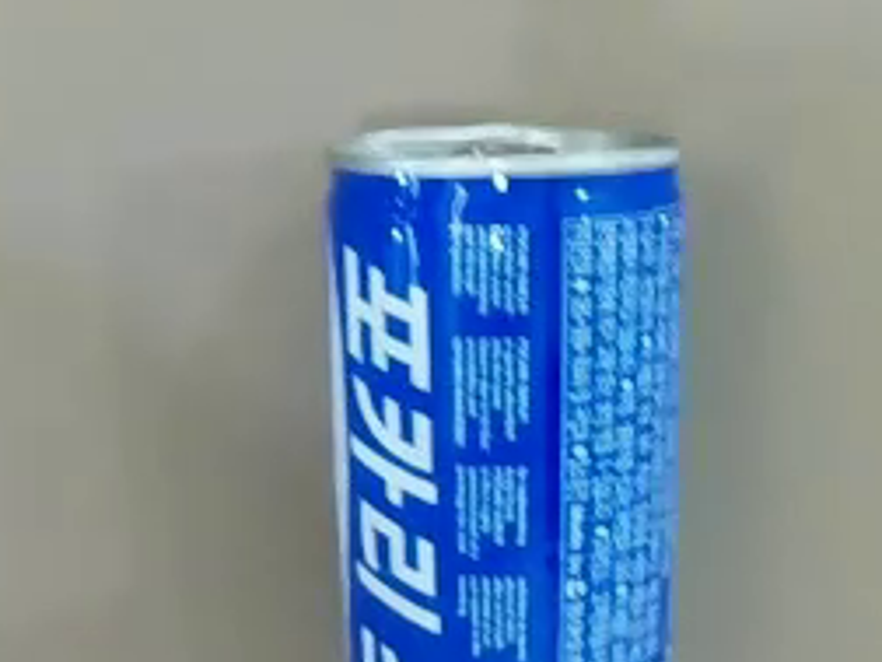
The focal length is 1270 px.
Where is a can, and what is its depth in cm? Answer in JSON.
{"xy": [505, 260], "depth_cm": 15.6}
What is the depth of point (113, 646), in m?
0.23
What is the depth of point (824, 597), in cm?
23.1
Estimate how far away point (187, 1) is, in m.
0.19
